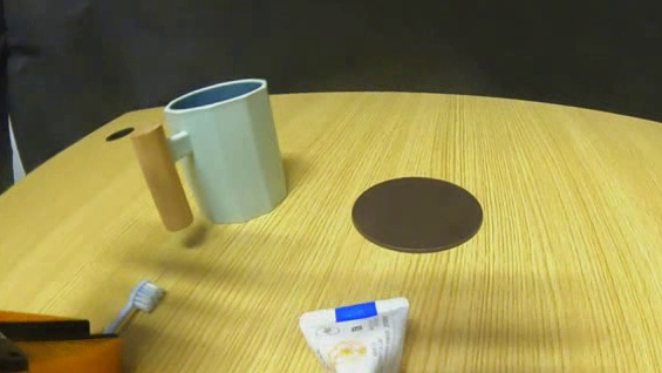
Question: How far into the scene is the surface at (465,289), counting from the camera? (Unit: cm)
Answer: 19.2 centimeters

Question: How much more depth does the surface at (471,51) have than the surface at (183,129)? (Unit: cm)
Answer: 21.3 centimeters

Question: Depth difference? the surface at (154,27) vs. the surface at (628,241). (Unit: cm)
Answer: 34.3 centimeters

